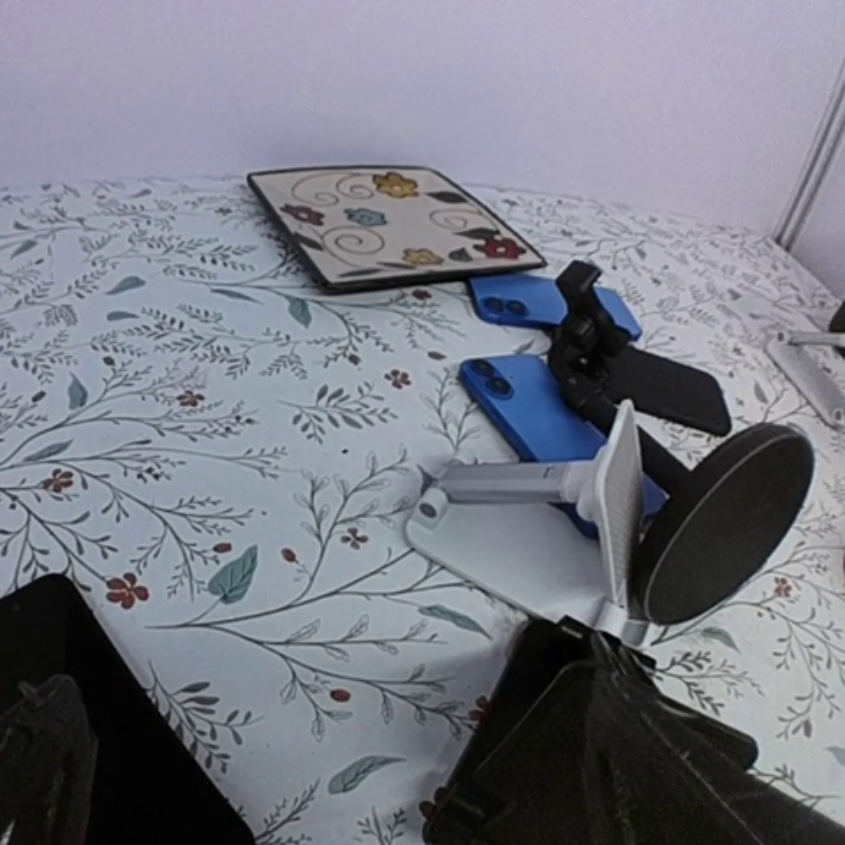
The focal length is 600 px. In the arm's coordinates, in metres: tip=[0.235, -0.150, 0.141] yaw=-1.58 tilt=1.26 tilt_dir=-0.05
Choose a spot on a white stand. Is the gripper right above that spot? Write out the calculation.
White stand: pixel (536, 529)
Going straight down, the gripper lands at: (287, 819)
Gap right in the image: about 0.122 m
Gap up in the image: about 0.142 m
Image right, in the arm's axes = (cos(yaw), sin(yaw)) = (cos(-1.58), sin(-1.58)) = (-0.009, -1.000)
Image up, in the arm's axes = (-sin(yaw), cos(yaw)) = (1.000, -0.009)
Move = gap right * image right + gap up * image up = 0.122 * (-0.009, -1.000) + 0.142 * (1.000, -0.009) = (0.141, -0.123) m
Target = tip + move = (0.235, -0.150) + (0.141, -0.123) = (0.376, -0.273) m
Length of the move = sqrt(0.141^2 + (-0.123)^2) = 0.187 m
Lined up (within 0.02 m)? 0.187 >= 0.02, so no
